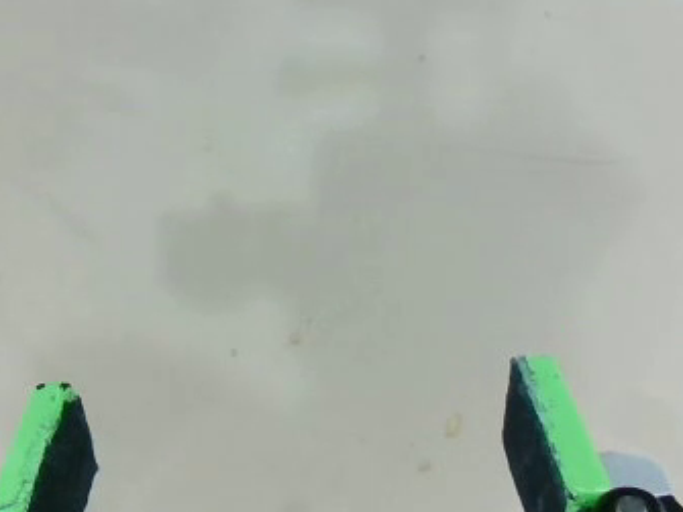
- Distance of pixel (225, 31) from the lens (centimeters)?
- 26.8 cm
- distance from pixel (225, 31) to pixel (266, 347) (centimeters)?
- 12.6 cm
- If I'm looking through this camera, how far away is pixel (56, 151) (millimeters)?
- 278 mm
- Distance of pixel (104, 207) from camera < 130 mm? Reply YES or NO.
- NO
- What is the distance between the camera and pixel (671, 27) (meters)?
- 0.270 m
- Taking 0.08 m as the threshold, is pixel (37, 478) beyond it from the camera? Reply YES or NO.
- YES
